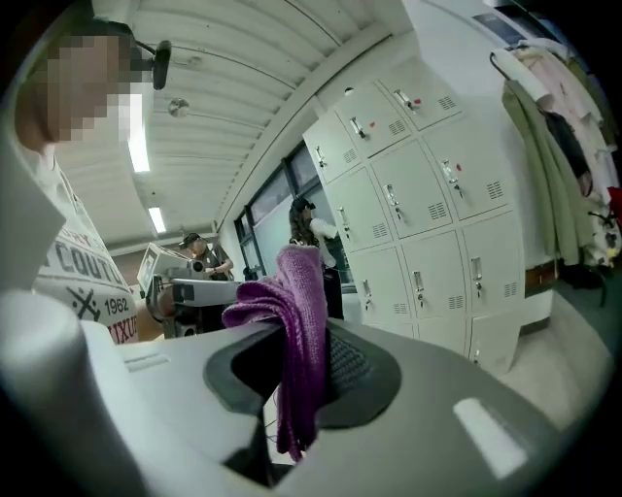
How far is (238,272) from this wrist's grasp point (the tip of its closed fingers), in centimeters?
414.6

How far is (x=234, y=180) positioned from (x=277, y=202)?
111.6 cm

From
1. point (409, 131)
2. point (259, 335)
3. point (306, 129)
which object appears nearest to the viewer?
point (259, 335)

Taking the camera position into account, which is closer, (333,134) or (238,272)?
(333,134)

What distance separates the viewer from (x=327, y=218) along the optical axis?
6.391 feet

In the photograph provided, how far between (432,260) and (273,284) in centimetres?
78.7

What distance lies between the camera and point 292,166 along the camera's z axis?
2197mm

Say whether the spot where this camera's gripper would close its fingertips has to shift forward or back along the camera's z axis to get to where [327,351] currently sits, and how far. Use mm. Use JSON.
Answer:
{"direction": "back", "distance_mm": 25}

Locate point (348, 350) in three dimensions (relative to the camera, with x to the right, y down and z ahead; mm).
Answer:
(21, 57, 69)

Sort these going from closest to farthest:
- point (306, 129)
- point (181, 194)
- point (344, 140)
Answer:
point (344, 140) < point (306, 129) < point (181, 194)

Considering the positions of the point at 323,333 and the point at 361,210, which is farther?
the point at 361,210

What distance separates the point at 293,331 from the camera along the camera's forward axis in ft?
0.27

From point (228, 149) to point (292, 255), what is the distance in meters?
2.65

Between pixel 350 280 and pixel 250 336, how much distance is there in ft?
6.51

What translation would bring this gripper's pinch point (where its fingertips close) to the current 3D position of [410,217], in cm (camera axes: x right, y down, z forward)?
(49.3, -19.2, 52.1)

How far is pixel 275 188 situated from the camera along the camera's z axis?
255.3 cm

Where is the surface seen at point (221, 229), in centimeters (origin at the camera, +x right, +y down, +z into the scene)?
(-267.8, -50.7, 400.3)

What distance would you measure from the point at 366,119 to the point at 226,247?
169.10 inches

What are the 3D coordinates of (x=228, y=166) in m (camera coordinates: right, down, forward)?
(-1.450, -1.425, 2.232)

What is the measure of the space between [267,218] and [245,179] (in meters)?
0.88

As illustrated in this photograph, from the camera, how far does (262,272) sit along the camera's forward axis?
3260mm

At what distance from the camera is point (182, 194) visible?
228.1 cm

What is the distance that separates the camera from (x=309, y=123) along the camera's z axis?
160.0 cm

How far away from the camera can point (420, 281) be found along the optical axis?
2.092 feet

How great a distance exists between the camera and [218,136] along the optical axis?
1.54 metres

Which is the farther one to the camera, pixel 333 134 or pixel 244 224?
pixel 244 224

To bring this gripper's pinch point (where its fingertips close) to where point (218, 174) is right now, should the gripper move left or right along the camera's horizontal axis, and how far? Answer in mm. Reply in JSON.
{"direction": "left", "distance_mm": 1697}
